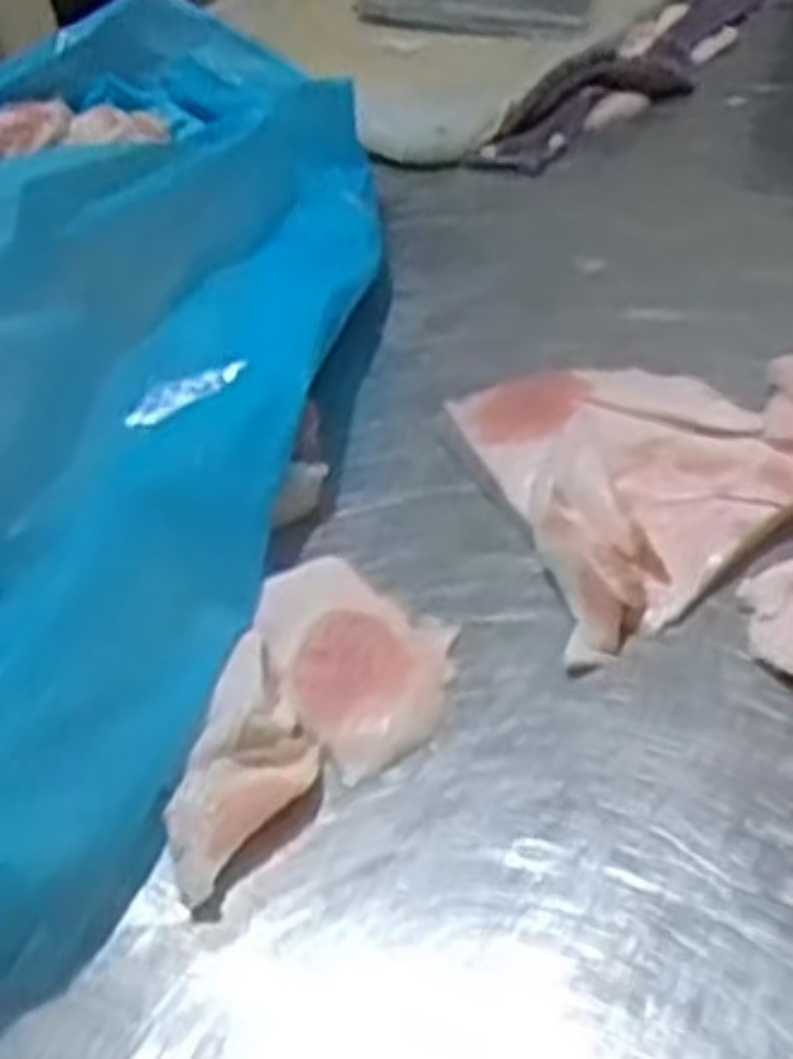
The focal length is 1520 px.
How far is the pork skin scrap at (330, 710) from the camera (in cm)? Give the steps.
Opposite edges: (355, 568), (191, 909)
Physical span ~ 16.1 cm
Apparent span = sqrt((355 - 191)**2 + (909 - 568)**2) = 378 px
Depth = focal length * physical span / apparent span = 1520 * 16.1 / 378 = 64.7 cm
